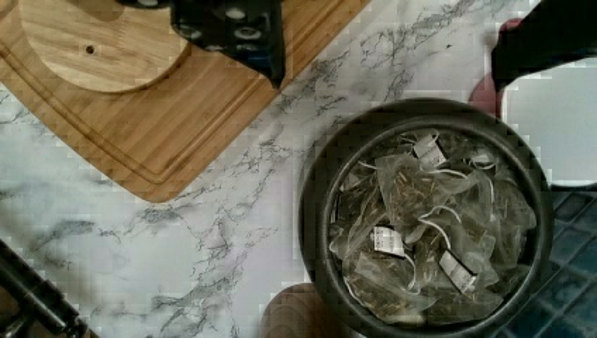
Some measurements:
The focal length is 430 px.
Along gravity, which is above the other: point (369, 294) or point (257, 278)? Point (369, 294)
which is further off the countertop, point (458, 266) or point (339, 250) Point (458, 266)
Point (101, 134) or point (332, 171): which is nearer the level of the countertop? Point (101, 134)
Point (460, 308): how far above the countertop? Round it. 6in
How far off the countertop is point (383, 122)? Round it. 5in
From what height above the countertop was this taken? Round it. 16in
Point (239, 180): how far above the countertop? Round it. 0in
